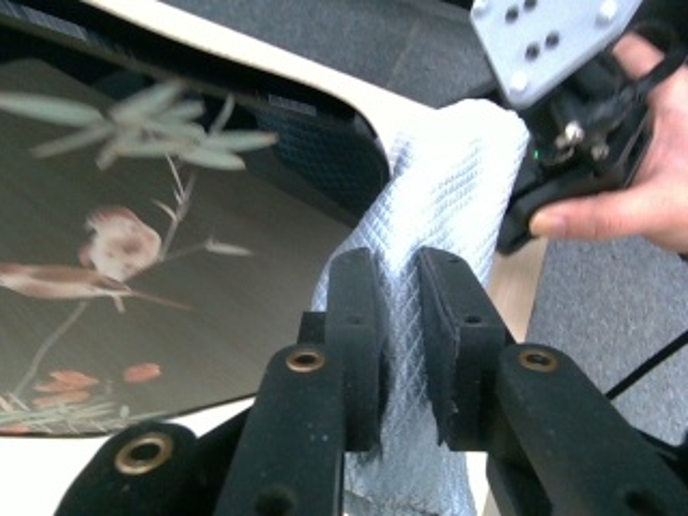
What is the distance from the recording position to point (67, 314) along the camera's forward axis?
0.522ft

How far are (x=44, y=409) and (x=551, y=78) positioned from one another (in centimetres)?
25.7

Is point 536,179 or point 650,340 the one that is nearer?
point 536,179

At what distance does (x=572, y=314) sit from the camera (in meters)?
1.024

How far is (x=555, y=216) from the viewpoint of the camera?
0.203 metres

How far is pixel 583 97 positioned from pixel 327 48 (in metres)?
1.355

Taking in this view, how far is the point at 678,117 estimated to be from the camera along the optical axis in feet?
0.669

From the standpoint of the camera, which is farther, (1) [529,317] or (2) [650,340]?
(2) [650,340]

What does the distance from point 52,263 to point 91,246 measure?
0.013 metres

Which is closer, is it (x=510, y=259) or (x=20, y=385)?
(x=20, y=385)

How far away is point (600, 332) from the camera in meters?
1.013

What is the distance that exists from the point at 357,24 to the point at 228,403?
4.670 feet

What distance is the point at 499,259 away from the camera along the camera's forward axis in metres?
0.338

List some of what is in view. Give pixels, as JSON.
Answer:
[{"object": "round painted plaque", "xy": [56, 248]}]

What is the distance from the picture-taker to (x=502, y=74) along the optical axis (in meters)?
0.179

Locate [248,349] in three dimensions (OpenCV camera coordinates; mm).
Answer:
(-45, 43, 223)

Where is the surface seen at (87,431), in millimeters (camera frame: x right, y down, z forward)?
(-139, 94, 254)

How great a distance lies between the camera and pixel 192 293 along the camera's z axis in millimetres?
171
